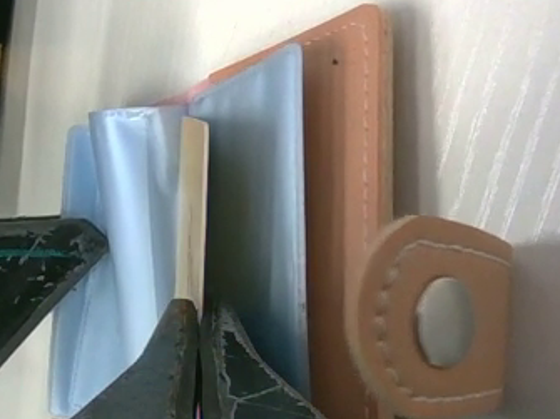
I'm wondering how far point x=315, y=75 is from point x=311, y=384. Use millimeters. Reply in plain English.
Straight-line distance, point x=311, y=384 to point x=315, y=75: 55 mm.
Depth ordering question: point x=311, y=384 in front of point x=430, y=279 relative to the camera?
No
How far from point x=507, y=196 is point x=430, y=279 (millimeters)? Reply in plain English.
As the crow flies, point x=430, y=279 to point x=507, y=196 is 18 mm.
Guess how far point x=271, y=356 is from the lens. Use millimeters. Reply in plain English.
Point x=271, y=356 appears at a camera distance of 136 mm.
